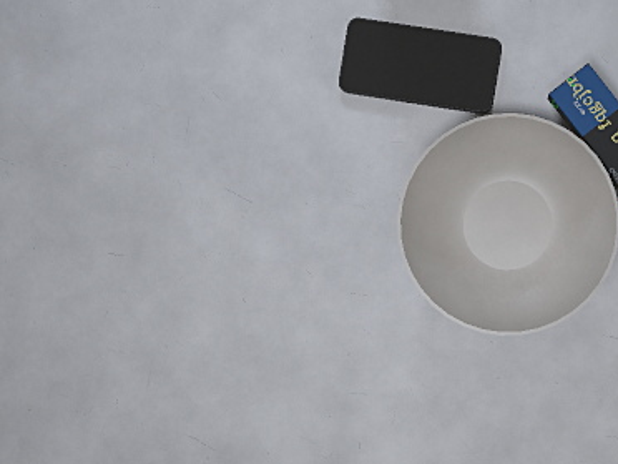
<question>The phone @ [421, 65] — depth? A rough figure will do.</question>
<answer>I'd estimate 0.87 meters.</answer>
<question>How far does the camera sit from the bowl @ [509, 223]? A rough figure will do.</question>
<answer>0.86 meters.</answer>
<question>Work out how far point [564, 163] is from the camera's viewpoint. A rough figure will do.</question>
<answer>The camera is 0.83 meters from point [564, 163].</answer>
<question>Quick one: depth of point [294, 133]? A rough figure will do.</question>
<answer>I'd say 0.90 meters.</answer>
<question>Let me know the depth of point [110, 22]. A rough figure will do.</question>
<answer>Around 0.94 meters.</answer>
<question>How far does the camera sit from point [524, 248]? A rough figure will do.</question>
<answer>Approximately 0.86 meters.</answer>
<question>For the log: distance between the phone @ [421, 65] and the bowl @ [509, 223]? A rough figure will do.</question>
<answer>roughly 0.16 meters</answer>
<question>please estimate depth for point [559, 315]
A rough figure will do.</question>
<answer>It's about 0.81 meters away.</answer>
